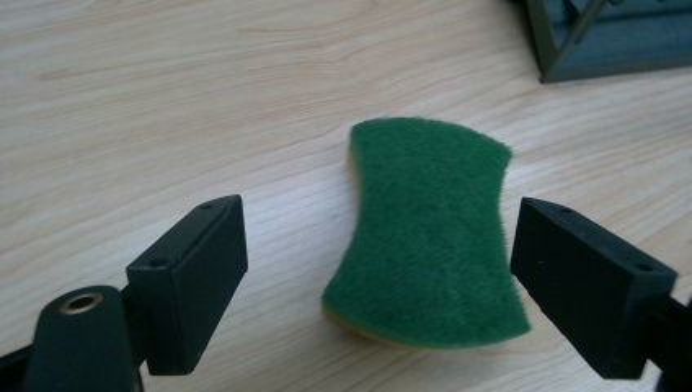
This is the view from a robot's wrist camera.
Operator: From the camera's point of view, which is nearer: the surface at 470,182 or the basket @ 603,41?
Robot: The surface at 470,182
Operator: Guess how far the surface at 648,204 is from the lens. In cm, please.
Robot: 18.9cm
Operator: Could you work out the distance between the basket @ 603,41 and the surface at 66,103? In cm, please.
Robot: 32.3cm
Operator: The surface at 85,90 is how far from the camera? In cm, please.
Robot: 20.4cm
Operator: The surface at 69,265 — depth? In cm, please.
Robot: 16.0cm
